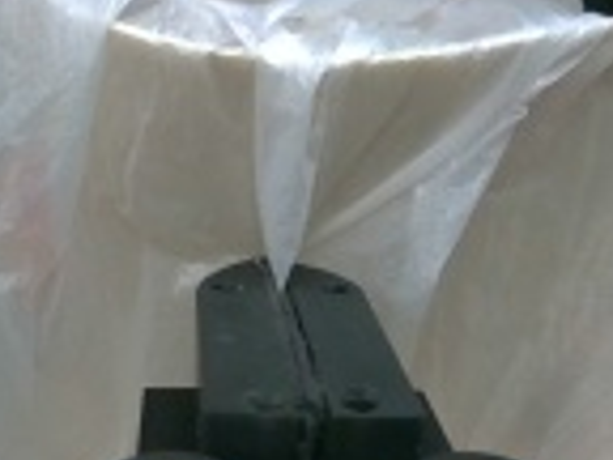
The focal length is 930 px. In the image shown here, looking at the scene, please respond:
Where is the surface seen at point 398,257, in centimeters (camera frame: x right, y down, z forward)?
(1.1, 0.4, 12.1)

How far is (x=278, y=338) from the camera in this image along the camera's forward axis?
0.303 feet

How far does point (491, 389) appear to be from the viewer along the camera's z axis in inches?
5.85

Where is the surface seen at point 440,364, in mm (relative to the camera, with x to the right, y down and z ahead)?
(20, 20, 142)

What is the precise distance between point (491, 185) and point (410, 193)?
0.011 meters

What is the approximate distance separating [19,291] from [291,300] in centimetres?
5.2

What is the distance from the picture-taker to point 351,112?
4.11 inches

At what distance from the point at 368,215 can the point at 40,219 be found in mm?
46

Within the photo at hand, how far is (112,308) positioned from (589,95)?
0.227 ft

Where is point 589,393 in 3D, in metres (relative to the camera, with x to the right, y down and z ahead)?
(0.044, 0.026, 0.151)

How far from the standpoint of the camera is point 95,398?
0.476 ft

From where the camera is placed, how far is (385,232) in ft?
0.391

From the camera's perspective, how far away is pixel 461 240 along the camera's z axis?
0.413 feet

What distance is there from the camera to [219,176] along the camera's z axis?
113 millimetres

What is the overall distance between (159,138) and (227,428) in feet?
0.138

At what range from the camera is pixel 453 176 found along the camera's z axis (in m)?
0.114

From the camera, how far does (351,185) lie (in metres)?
0.115
